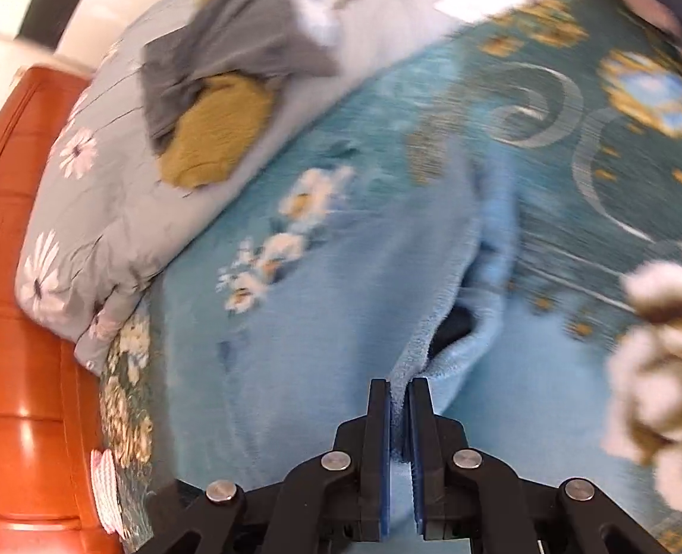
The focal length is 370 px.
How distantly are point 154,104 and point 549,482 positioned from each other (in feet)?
1.944

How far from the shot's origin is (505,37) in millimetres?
239

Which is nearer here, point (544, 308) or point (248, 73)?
point (544, 308)

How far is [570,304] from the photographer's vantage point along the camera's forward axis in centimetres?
18.2

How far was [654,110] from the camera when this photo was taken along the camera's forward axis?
155mm

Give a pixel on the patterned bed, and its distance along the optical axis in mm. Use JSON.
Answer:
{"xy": [663, 172], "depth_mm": 151}

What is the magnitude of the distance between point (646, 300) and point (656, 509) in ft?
0.410

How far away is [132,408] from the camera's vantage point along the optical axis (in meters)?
0.618

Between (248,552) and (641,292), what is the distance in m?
0.215

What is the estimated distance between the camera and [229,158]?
390 millimetres

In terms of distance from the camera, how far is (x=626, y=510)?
0.418 ft

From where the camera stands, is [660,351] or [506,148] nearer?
[660,351]

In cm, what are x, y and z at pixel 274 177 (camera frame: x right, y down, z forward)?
(-7.8, -11.3, 40.4)

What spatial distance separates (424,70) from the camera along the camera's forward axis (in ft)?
0.953

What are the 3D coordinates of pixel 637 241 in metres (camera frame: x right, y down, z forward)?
(0.168, -0.023, 0.159)

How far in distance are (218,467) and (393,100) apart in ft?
1.470

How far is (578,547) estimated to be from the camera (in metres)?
0.042

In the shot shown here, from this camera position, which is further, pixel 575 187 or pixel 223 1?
pixel 223 1
